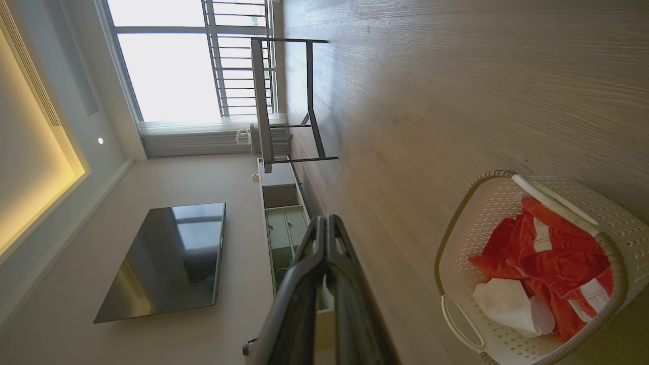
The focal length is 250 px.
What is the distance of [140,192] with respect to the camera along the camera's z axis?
2766 mm

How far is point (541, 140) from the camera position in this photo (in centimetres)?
42.9

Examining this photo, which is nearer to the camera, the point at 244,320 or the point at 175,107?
the point at 244,320

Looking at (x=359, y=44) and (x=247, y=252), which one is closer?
(x=359, y=44)

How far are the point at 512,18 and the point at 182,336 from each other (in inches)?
80.78

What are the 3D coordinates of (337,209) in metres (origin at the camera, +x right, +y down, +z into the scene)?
(0.094, 0.192, 1.702)

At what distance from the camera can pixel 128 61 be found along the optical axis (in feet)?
10.13

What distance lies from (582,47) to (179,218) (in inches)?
104.62

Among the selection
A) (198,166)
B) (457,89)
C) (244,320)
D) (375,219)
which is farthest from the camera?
(198,166)

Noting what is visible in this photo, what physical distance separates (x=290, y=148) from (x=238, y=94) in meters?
1.11

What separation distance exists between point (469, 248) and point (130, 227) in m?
2.79

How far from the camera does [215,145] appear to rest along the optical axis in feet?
11.83

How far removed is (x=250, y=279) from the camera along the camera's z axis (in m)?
1.89

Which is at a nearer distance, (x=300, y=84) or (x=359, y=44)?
(x=359, y=44)

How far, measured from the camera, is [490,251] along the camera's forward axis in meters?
0.46

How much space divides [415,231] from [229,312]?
1436 mm

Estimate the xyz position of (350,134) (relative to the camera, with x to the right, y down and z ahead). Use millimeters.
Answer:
(146, -250, 1353)

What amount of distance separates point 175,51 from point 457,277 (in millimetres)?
3919

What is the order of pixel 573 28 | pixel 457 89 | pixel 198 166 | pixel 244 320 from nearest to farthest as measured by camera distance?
pixel 573 28
pixel 457 89
pixel 244 320
pixel 198 166

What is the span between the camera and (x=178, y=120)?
356.5 centimetres

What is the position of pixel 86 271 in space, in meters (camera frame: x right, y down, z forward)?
(-1.820, 0.698, 1.854)

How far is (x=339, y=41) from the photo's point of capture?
4.539 ft

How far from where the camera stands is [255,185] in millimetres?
2993
